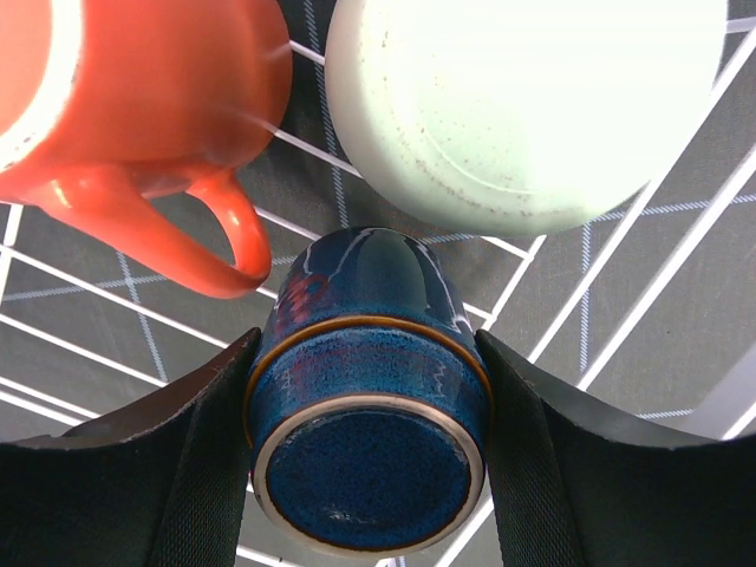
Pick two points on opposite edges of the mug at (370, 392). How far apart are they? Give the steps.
Actual size ~ 5.6 cm
Opposite edges: (247, 392), (489, 392)
Size in pixels = 489 - 247 = 242 px
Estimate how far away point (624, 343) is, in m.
0.219
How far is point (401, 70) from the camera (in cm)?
6.5
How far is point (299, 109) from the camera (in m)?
0.185
